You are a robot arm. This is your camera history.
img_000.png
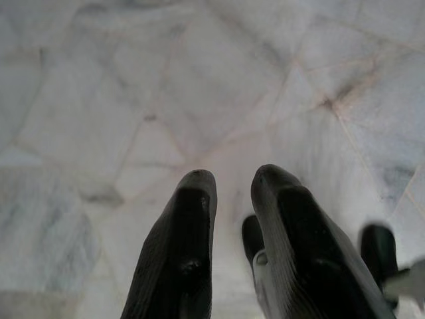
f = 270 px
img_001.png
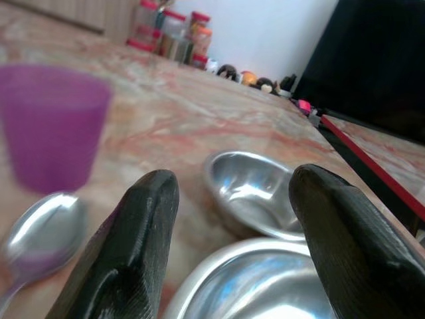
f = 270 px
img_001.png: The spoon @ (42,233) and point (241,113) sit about 449 mm from each other.
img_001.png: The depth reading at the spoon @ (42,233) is 156 mm.
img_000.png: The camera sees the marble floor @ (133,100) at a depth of 776 mm.
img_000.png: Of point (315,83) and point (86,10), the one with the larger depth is point (86,10).
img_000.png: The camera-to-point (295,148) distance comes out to 686 mm.
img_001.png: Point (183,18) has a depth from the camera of 1226 mm.
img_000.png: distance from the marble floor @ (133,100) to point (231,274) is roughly 545 mm
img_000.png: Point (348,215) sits 656 mm from the camera.
